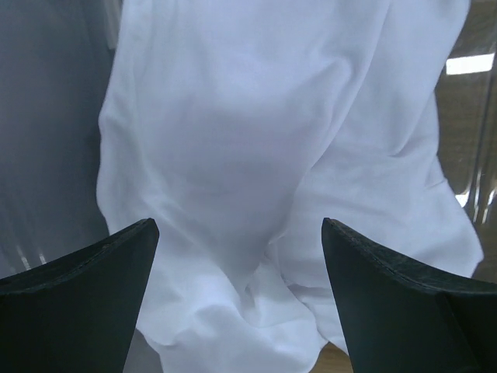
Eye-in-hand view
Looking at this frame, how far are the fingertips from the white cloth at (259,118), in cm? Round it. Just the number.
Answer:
6
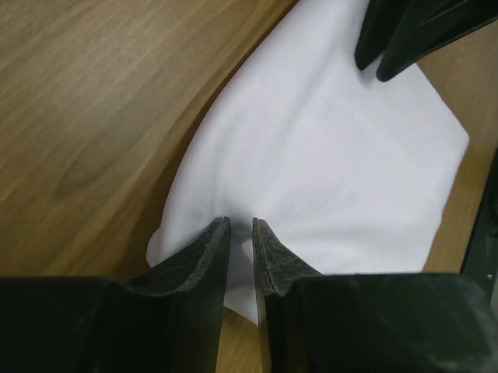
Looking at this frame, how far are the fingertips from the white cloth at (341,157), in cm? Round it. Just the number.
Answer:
10
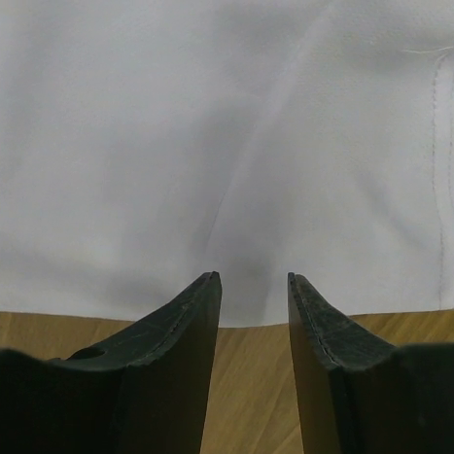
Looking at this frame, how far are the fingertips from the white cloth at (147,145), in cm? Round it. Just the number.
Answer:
7
